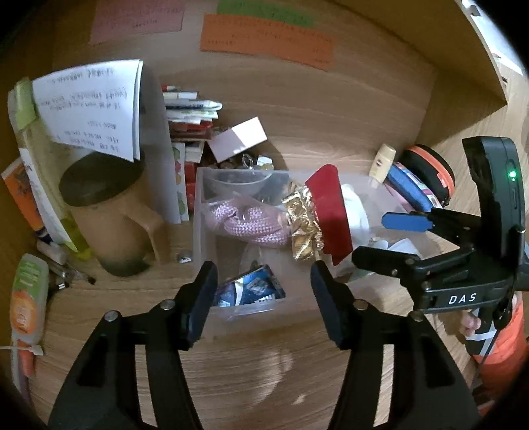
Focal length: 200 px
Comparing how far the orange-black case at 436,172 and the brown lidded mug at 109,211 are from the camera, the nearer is the brown lidded mug.
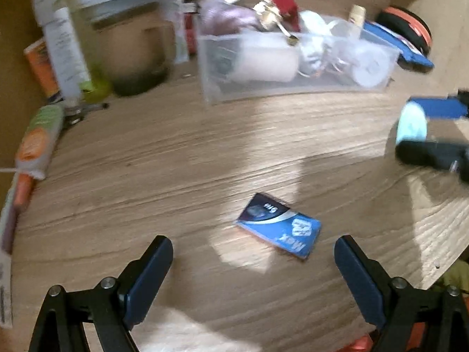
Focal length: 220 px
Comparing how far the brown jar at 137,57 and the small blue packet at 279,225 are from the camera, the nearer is the small blue packet.
